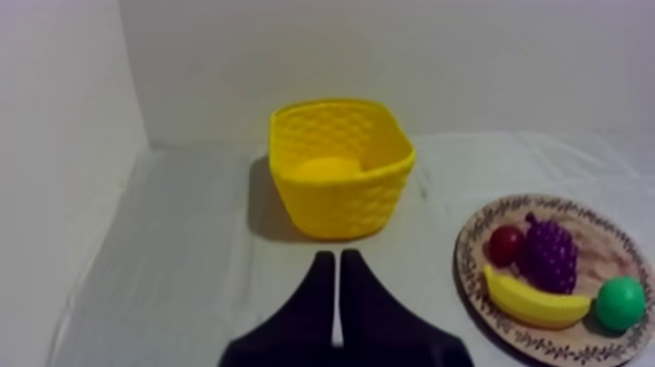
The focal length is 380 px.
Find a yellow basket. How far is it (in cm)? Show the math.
Location: (341, 181)
Edges: (270, 169), (411, 169)
Size in pixels = 411 - 270 = 141 px
Real size ~ 17.9 cm
Depth = focal length * real size / size in pixels = 380 * 17.9 / 141 = 48.2 cm
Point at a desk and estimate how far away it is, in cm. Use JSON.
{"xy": [185, 283], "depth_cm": 45.9}
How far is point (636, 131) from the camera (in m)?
0.767
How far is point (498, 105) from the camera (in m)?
0.732
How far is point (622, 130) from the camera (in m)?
0.766
